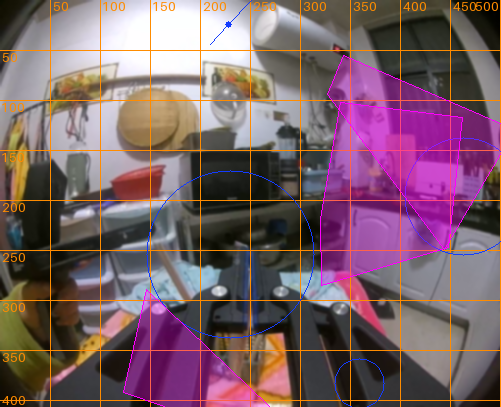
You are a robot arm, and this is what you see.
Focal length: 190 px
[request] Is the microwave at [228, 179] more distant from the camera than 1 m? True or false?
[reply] False.
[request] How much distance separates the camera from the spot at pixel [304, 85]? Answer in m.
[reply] About 1.43 m.
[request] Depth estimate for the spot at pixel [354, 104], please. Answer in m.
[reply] About 1.38 m.
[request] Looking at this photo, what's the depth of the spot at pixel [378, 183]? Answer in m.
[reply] About 1.48 m.
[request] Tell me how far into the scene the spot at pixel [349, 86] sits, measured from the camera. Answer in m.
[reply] About 1.34 m.
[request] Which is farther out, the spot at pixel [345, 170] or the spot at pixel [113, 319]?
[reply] The spot at pixel [345, 170].
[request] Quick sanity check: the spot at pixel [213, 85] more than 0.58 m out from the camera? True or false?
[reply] True.
